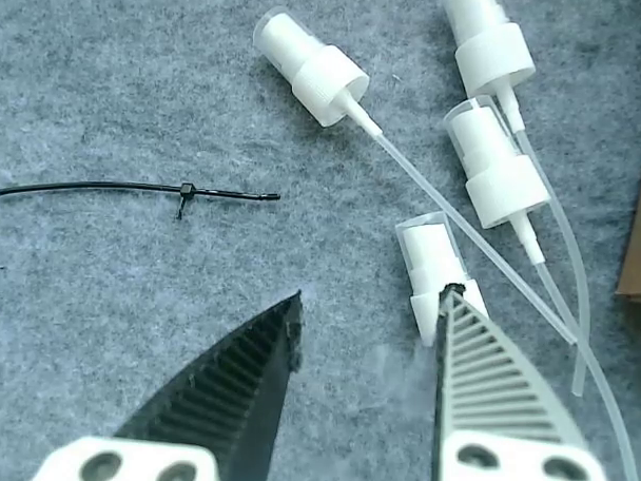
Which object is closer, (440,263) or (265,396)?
(265,396)

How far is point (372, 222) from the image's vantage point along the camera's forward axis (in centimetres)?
17.2

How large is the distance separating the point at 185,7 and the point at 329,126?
2.95 inches

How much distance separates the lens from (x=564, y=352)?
0.162 metres

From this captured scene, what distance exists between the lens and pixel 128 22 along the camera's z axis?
0.187m

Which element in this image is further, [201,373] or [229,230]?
[229,230]

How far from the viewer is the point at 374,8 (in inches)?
7.14

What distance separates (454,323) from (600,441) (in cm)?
8.5

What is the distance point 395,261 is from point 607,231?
0.073 metres

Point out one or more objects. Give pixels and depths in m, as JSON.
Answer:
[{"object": "carpet", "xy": [137, 93], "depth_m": 0.183}]

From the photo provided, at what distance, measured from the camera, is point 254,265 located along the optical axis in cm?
17.2

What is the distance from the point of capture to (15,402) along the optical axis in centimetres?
17.2

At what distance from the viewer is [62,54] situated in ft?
0.613

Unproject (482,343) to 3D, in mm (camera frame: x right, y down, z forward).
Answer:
(37, 23, 109)

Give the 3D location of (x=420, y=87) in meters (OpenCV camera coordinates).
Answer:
(0.037, -0.057, 0.176)

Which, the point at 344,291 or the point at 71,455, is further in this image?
the point at 344,291

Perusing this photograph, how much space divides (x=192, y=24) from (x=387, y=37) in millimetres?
75

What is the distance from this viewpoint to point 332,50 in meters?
0.162
